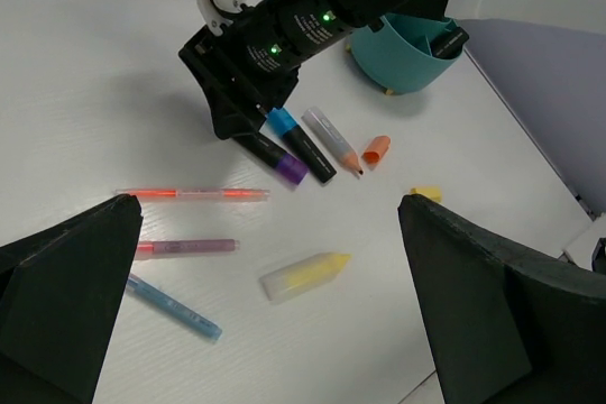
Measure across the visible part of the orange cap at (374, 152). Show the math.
Physical size: about 4.3 cm
Edge pixels: (367, 163), (385, 136)
Apparent size = sqrt((385 - 367)^2 + (163 - 136)^2) = 32 px
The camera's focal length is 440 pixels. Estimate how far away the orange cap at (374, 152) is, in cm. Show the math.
Distance = focal length * physical size / apparent size = 440 * 4.3 / 32 = 59.1 cm
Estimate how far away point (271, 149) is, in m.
0.48
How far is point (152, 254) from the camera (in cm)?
37.9
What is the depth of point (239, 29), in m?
0.36
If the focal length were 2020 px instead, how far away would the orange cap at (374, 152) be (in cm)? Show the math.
Distance = focal length * physical size / apparent size = 2020 * 4.3 / 32 = 271.4 cm
